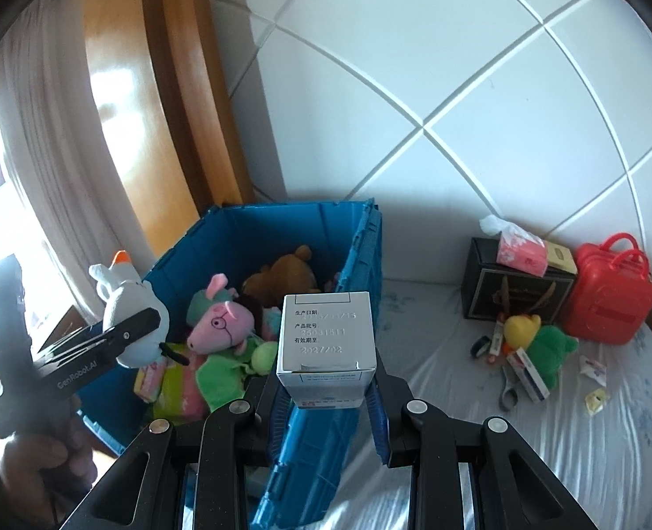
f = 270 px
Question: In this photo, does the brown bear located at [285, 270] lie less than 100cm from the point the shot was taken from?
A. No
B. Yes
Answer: B

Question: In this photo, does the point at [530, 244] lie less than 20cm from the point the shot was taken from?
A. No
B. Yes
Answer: A

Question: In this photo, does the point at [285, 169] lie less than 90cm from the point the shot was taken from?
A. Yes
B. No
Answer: A

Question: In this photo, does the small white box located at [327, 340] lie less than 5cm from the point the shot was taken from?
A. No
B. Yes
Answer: A

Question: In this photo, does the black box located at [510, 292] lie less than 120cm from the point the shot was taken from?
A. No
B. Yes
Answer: B

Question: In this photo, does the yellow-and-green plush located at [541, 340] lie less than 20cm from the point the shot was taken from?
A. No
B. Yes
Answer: A

